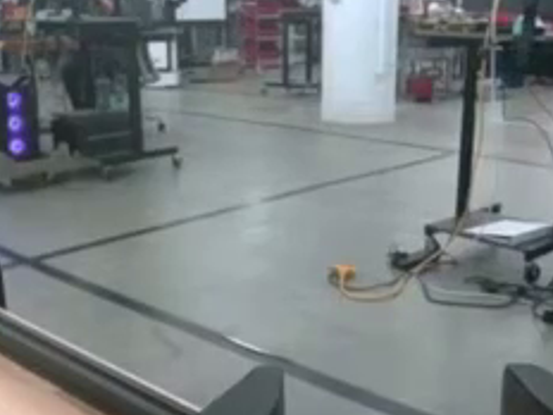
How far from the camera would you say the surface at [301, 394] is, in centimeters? 228.4 centimeters from the camera.
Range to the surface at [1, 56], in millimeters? Around 5003 millimeters.
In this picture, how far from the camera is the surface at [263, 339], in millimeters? The depth is 2649 millimeters.
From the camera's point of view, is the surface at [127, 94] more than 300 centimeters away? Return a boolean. True
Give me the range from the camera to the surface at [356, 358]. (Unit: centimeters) Its depth is about 251.5 centimeters.
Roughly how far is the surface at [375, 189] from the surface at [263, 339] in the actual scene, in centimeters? 217.6 centimeters
